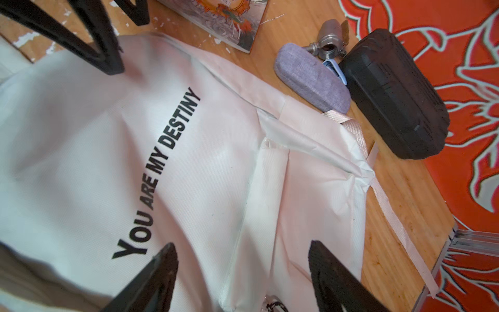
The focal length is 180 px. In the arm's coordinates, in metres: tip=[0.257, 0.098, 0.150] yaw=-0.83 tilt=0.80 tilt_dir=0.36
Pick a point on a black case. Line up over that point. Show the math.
Black case: at (395, 96)
Going straight down, the gripper lands at: (205, 225)
Offset right in the picture ≈ 0.324 m
Offset up in the picture ≈ 0.193 m
Picture right, in the arm's axes = (cos(yaw), sin(yaw)) = (cos(-0.83), sin(-0.83)) = (0.675, -0.738)
Picture up, in the arm's axes = (-sin(yaw), cos(yaw)) = (0.738, 0.675)
Move = offset right · picture right + offset up · picture up = 0.324 · (0.675, -0.738) + 0.193 · (0.738, 0.675) = (0.361, -0.109) m
New position = tip + move = (0.257, 0.098) + (0.361, -0.109) = (0.618, -0.011) m
Length of the move = √(0.361² + (-0.109)²) = 0.377 m
Lined up already (within 0.02 m)? 0.377 ≥ 0.02, so no
